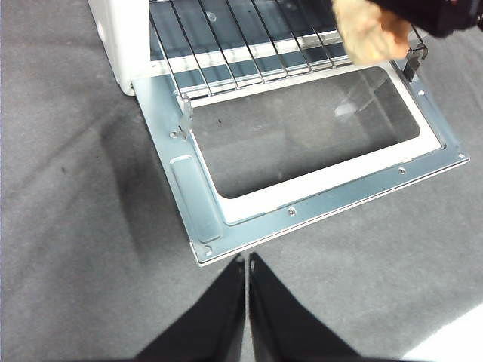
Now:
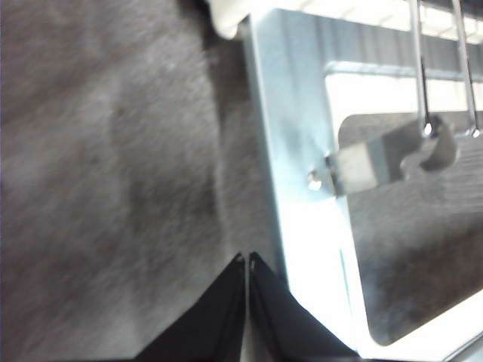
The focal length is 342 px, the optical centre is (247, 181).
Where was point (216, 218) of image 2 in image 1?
[154, 171]
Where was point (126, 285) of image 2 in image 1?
[116, 201]
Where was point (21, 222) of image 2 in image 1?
[72, 182]
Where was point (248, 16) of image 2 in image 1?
[131, 85]
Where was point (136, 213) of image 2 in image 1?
[116, 173]
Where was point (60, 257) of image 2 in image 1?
[88, 192]
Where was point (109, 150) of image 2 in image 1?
[101, 151]
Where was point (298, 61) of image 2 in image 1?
[160, 93]
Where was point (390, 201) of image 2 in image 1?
[266, 149]
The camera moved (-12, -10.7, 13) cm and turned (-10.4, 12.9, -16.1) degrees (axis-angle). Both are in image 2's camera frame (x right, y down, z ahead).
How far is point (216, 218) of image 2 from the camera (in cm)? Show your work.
Match in image 1: (154, 171)
Lens distortion: small
With the camera's turn undone = (154, 171) rotated by (10.4, -12.9, 16.1) degrees = (78, 64)
Parallax in y = 64 - 218 = -154 px
Pixels from centre = 64 - 181 = -117 px
Depth = (focal length × move down - pixels from centre × move ahead) / parallax = (342 × (-10.7) - (-117) × 13) / (-154) = (-3659.4 - (-1521)) / (-154) = -2138.4 / (-154) = 13.9 cm
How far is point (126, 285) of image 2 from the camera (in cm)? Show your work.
Match in image 1: (116, 201)
Lens distortion: small
With the camera's turn undone = (116, 201) rotated by (10.4, -12.9, 16.1) degrees = (24, 83)
Parallax in y = 83 - 285 = -202 px
Pixels from centre = 83 - 181 = -98 px
Depth = (focal length × move down - pixels from centre × move ahead) / parallax = (342 × (-10.7) - (-98) × 13) / (-202) = (-3659.4 - (-1274)) / (-202) = -2385.4 / (-202) = 11.8 cm
